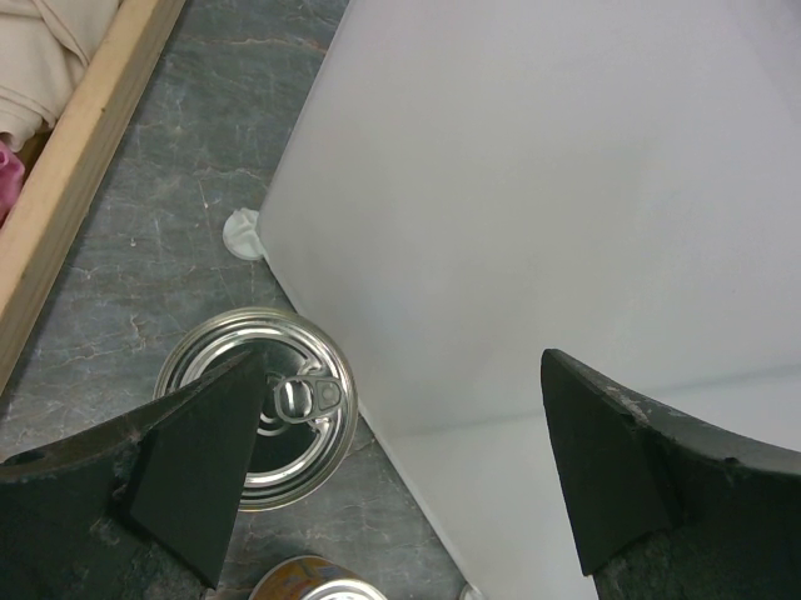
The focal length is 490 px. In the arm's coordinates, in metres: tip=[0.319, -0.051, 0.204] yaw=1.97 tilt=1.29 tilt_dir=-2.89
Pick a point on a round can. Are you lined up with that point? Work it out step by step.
Round can: at (304, 578)
Going straight down, the gripper lands at: (317, 403)
Gap right in the image ≈ 0.017 m, after correcting for the viewing angle (in raw pixels, the point is left of the landing spot)
Gap up in the image ≈ -0.079 m
Image right, in the arm's axes = (cos(yaw), sin(yaw)) = (cos(1.97), sin(1.97)) = (-0.389, 0.921)
Image up, in the arm's axes = (-sin(yaw), cos(yaw)) = (-0.921, -0.389)
Move = gap right · image right + gap up · image up = 0.017 · (-0.389, 0.921) + (-0.079) · (-0.921, -0.389) = (0.066, 0.046) m
Goal = tip + move = (0.319, -0.051) + (0.066, 0.046) = (0.385, -0.005) m
Distance to move = √(0.066² + 0.046²) = 0.080 m
Lined up (within 0.02 m)? 0.080 ≥ 0.02, so no
